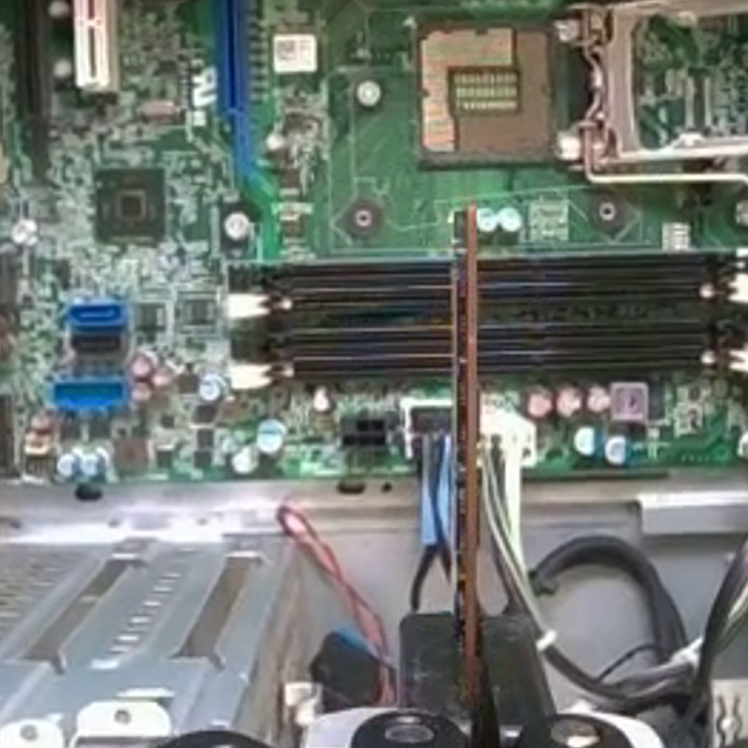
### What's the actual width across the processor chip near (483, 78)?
about 4.0 cm

